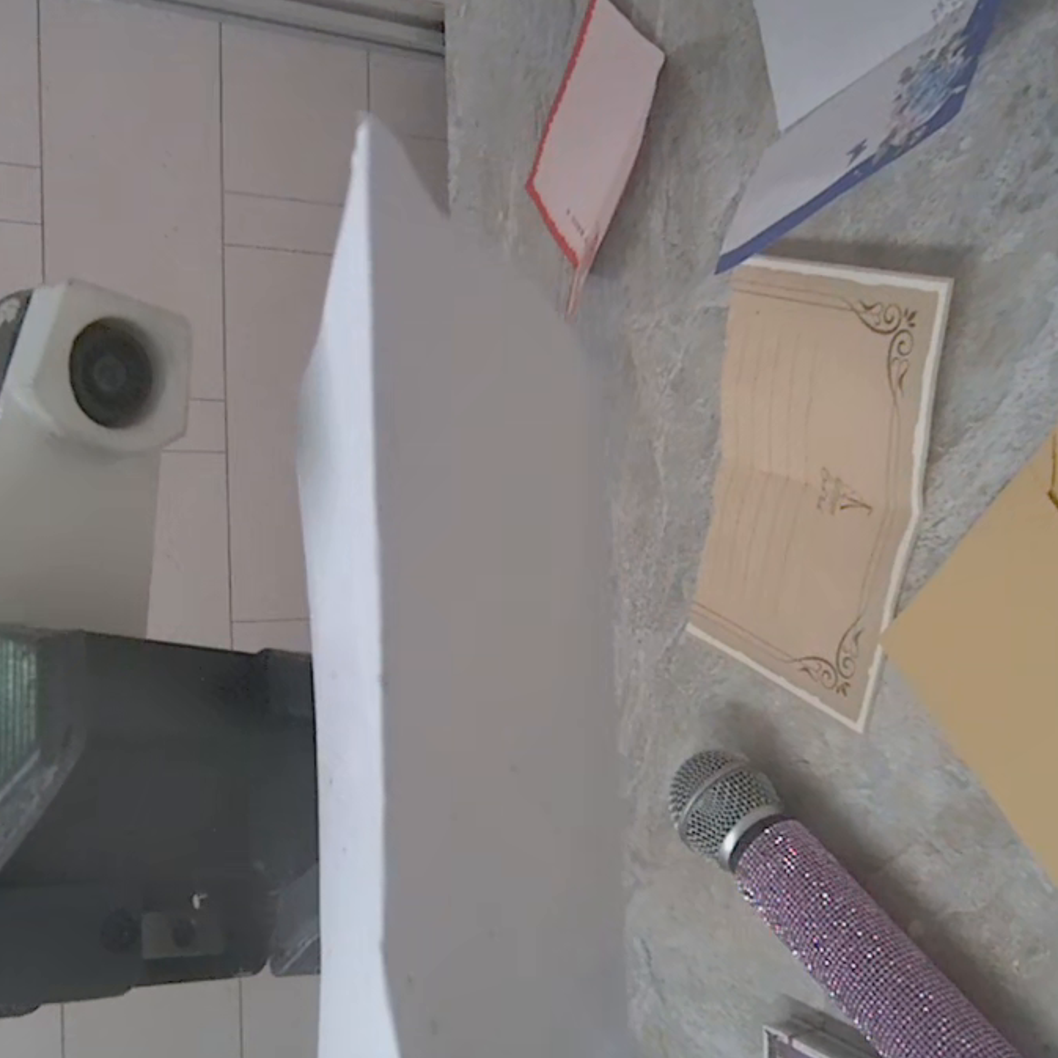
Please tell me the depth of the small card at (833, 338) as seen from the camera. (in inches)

18.7 in

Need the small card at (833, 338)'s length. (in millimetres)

187 mm

